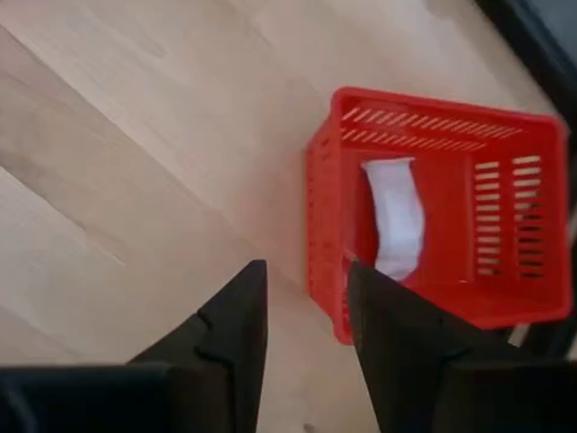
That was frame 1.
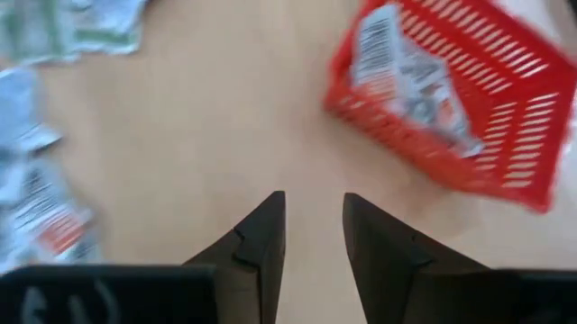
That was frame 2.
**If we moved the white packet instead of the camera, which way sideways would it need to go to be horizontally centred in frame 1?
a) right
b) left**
b

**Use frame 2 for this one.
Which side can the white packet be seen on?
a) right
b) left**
b

